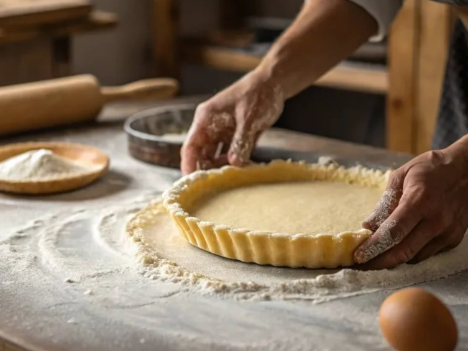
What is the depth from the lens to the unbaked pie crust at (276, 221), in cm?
125.8
